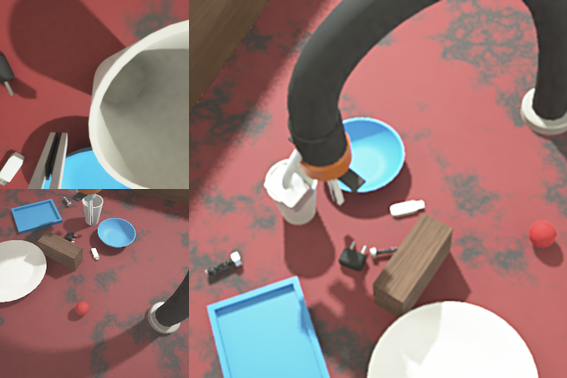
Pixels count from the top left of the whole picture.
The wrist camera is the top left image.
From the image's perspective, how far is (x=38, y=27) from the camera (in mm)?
118

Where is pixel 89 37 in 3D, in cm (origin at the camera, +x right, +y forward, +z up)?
(-0.6, 12.7, 5.3)

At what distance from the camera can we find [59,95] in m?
0.14

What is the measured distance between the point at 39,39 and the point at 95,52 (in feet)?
0.18

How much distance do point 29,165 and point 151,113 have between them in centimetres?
15.4

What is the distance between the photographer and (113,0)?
12.1 cm

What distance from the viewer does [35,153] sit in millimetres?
157

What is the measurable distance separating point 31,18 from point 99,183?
201mm

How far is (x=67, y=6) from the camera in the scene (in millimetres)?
117

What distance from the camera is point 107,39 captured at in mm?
129

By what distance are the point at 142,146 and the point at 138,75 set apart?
0.233ft

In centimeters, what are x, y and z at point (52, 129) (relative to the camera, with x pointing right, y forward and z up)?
(-4.8, 15.0, -4.0)

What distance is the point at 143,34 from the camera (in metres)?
0.13

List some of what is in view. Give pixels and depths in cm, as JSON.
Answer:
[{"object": "cup", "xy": [172, 107], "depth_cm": 10.6}]

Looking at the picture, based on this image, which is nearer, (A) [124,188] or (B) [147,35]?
(B) [147,35]

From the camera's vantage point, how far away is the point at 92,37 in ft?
0.42
